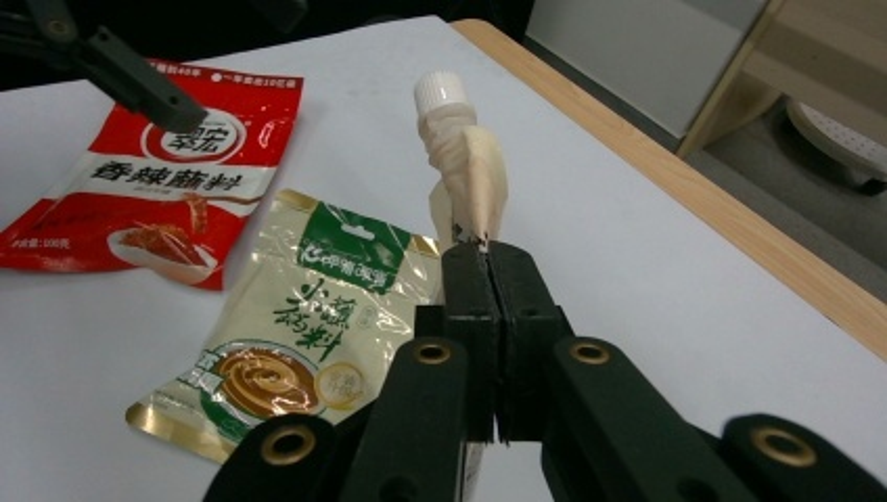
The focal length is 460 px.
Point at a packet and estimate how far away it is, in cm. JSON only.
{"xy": [312, 329], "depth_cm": 28.3}
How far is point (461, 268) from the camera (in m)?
0.10
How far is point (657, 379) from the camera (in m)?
0.29
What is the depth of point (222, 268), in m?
0.29
